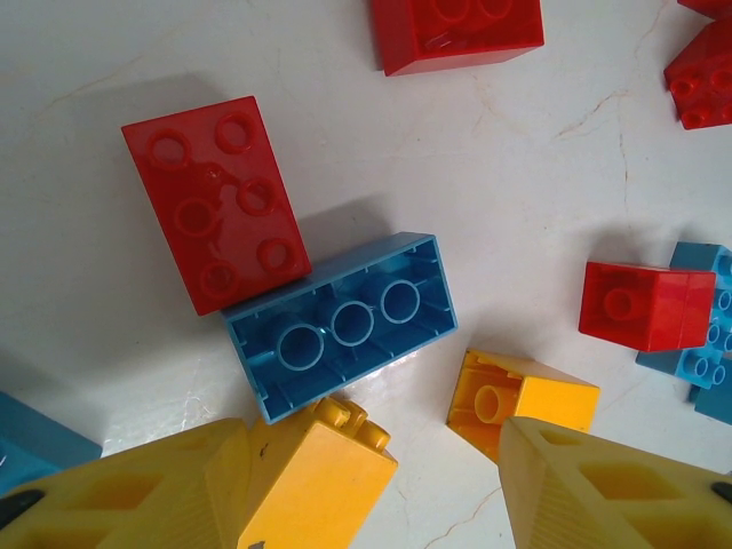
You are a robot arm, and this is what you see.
Question: On a centred gripper, which side is a bumper pad against the yellow lego at (499, 388) least needed, right or left?
Answer: left

Question: The red lego at (207, 165) should sit in the middle of the final image. Trimming is not allowed, only adding canvas: which side, left or right?
Answer: left

Question: If a photographer sorted just the red lego at (207, 165) and the yellow lego at (499, 388) into near and far layers, would the red lego at (207, 165) go in the foreground or the background?
Answer: the foreground

Question: Rotate the picture 90 degrees clockwise. Does the yellow lego at (499, 388) end up below or above the red lego at (207, 165)?
Answer: below

Question: Does a band rising from the image's bottom edge touch the yellow lego at (499, 388) before it touches the red lego at (207, 165)?
Answer: yes

